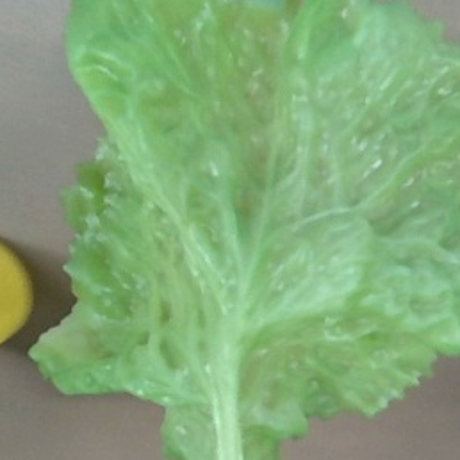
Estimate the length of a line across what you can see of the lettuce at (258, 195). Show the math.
Real size ≈ 12.0 cm
Opposite edges: (84, 393), (417, 16)
Apparent size = √((417 - 84)² + (393 - 16)²) = 503 px
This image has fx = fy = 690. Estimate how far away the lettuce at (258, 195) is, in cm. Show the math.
Distance = focal length · real size / apparent size = 690 · 12.0 / 503 = 16.5 cm
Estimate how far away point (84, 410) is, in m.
0.297
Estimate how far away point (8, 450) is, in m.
0.309
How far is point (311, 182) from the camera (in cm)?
15.6
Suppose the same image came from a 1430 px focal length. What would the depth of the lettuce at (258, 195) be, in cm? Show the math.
Distance = focal length · real size / apparent size = 1430 · 12.0 / 503 = 34.1 cm
